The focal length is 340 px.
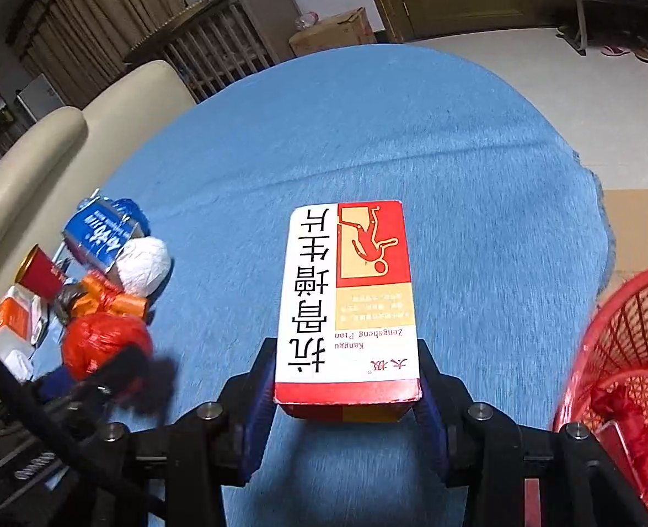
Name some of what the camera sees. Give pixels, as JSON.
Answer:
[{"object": "red bag", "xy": [639, 431]}]

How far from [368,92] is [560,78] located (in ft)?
5.046

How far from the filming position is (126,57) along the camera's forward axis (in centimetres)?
182.1

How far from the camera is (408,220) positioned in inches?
8.37

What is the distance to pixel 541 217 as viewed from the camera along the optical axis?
16.8 cm

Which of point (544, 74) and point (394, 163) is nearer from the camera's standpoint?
point (394, 163)

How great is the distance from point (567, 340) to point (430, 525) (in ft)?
0.343

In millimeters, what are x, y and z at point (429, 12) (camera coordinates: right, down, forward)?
(726, -1776, 1836)

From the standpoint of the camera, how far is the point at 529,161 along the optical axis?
0.643ft

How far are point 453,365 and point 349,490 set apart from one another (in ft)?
0.253

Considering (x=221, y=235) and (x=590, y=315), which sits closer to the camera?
(x=590, y=315)

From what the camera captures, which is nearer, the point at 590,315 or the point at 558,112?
the point at 590,315

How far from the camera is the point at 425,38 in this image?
6.597ft

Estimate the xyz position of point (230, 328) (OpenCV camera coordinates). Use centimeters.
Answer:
(-6.4, 4.5, 22.4)

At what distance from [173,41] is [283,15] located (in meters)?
0.759

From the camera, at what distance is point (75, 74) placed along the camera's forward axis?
8.760 feet

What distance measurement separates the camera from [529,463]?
0.061 metres

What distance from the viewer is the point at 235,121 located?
1.559 feet
